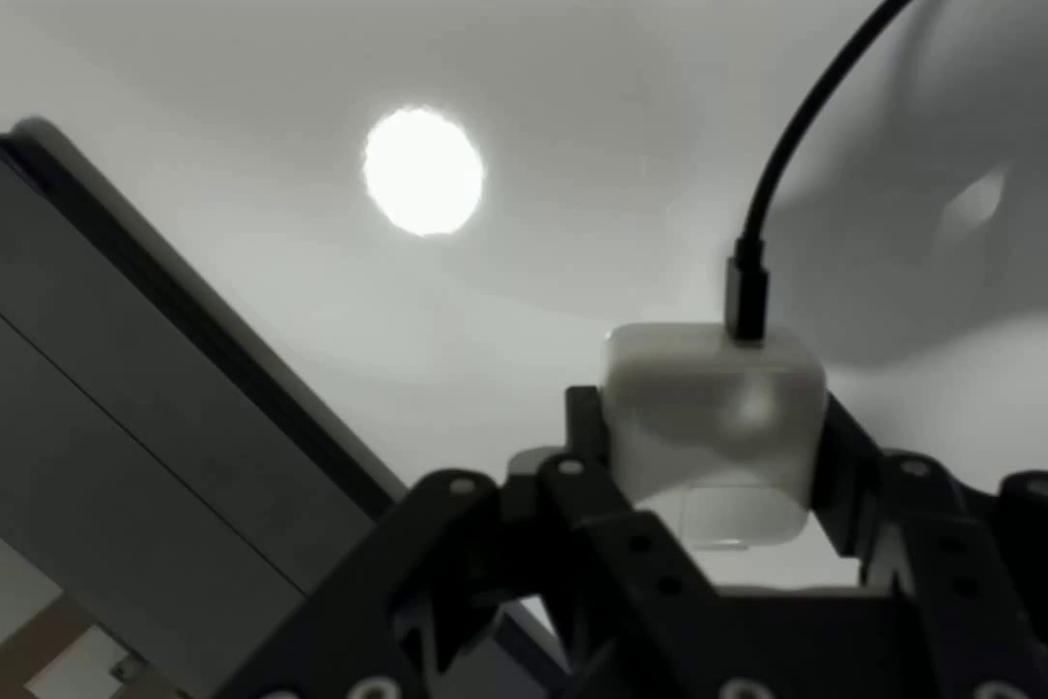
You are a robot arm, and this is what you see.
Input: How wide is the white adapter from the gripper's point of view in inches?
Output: 1.6
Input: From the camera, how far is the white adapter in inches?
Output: 5.5
